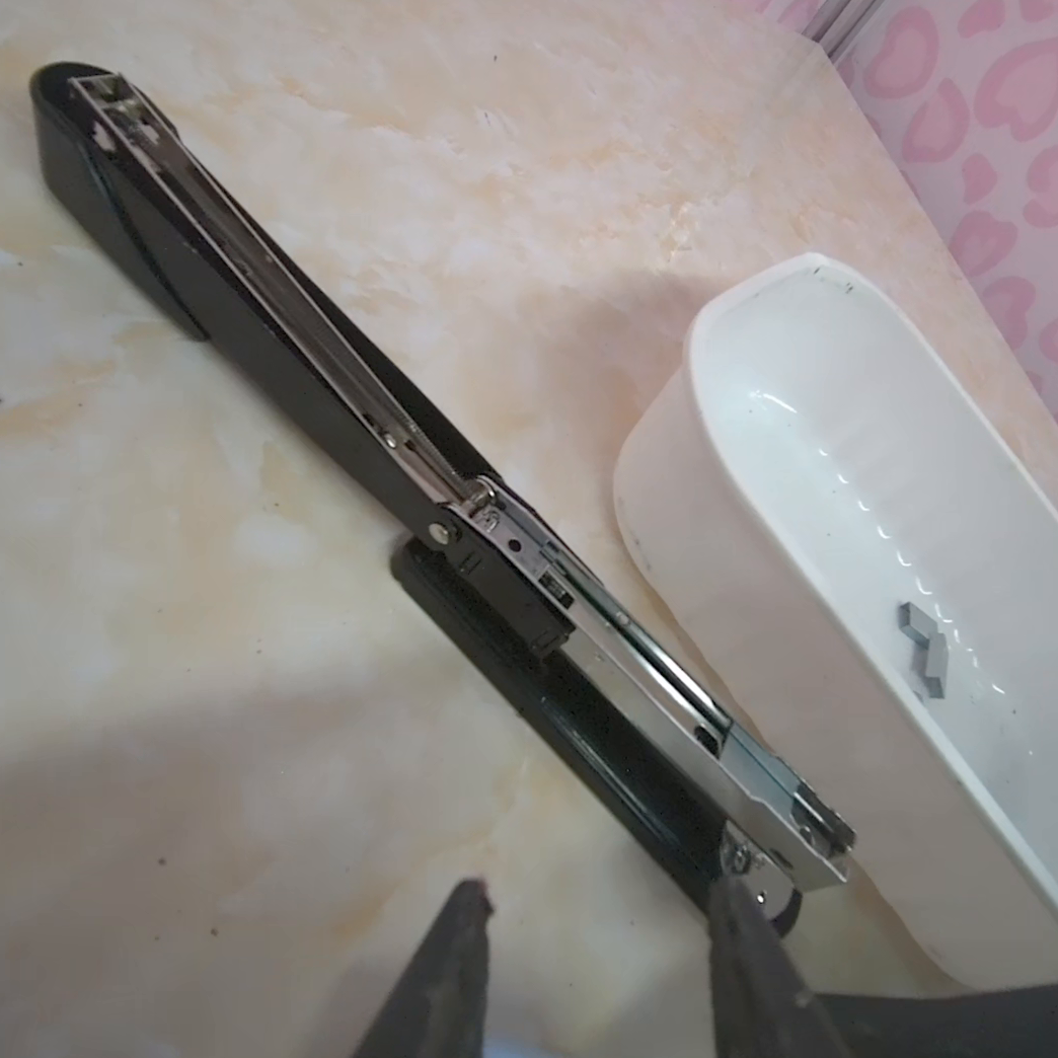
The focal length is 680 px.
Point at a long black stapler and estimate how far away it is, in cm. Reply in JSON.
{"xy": [719, 810], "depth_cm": 19.4}
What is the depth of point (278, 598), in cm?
16.8
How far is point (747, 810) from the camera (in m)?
0.179
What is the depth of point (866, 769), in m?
0.194
